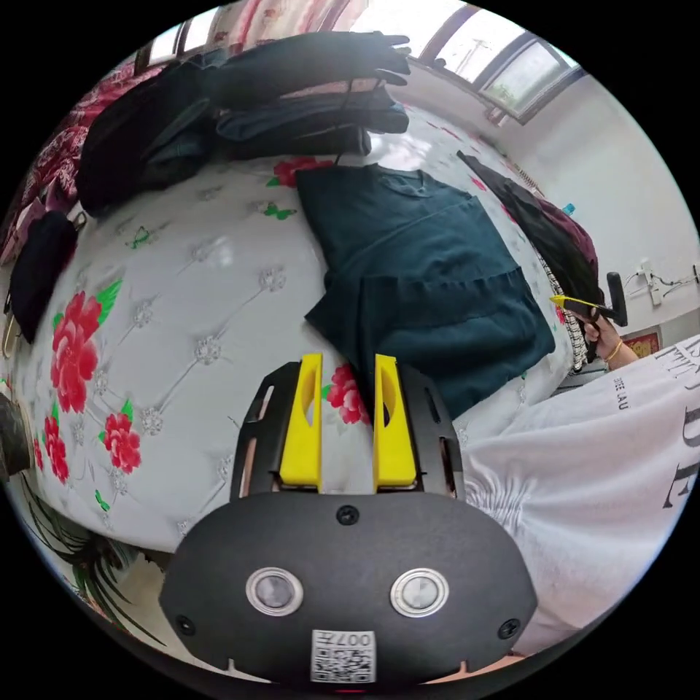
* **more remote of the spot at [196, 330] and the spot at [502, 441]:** the spot at [196, 330]
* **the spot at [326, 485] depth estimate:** 19.3 cm
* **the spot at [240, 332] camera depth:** 20.4 cm
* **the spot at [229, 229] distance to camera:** 21.9 cm
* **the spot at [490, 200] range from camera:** 44.9 cm
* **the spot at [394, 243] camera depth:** 26.4 cm
